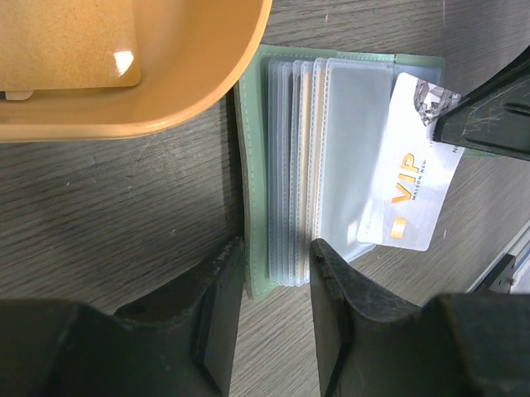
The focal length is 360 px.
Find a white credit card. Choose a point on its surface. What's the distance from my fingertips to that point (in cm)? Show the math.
Where the fingertips would meet: pixel (273, 243), depth ≈ 14.9 cm
White credit card: pixel (417, 161), depth ≈ 18.6 cm
Forward = object depth − fingertip depth = 18.6 − 14.9 = 3.7 cm
Right of the fingertips ≈ 7.4 cm
Down from the fingertips ≈ -3.8 cm
Straight-line distance = √(forward² + right² + down²) = √(3.7² + 7.4² + (-3.8)²) = 9.1 cm
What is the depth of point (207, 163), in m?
0.133
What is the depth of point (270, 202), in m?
0.147
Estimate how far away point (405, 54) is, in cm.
19.7
